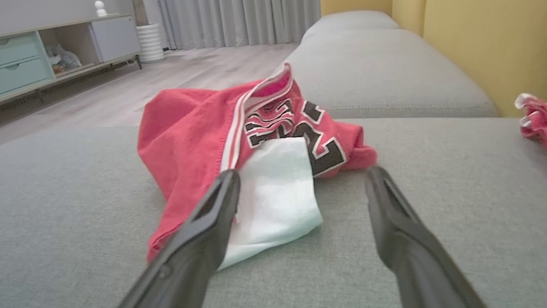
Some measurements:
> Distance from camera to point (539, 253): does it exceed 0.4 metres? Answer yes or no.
No
